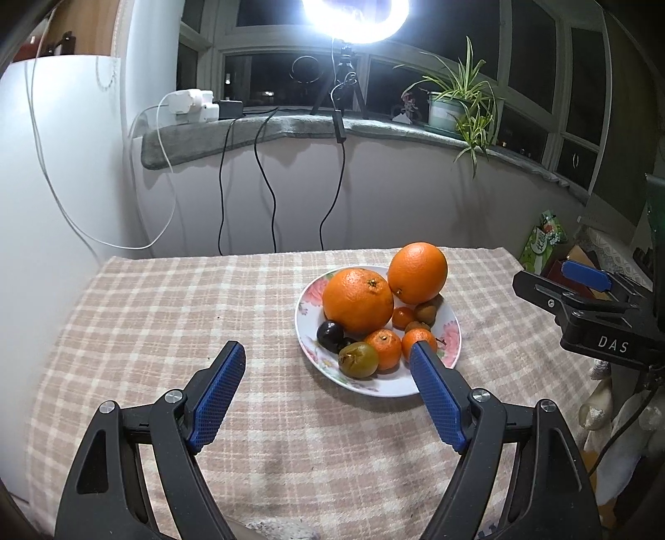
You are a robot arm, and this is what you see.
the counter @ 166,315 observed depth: 0.27 m
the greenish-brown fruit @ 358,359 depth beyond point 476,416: 0.14 m
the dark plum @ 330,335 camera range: 0.23 m
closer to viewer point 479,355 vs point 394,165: point 479,355
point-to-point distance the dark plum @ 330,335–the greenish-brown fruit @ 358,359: 0.04 m
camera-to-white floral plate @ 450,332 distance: 0.25 m
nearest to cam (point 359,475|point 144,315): point 359,475
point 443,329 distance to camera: 0.26 m
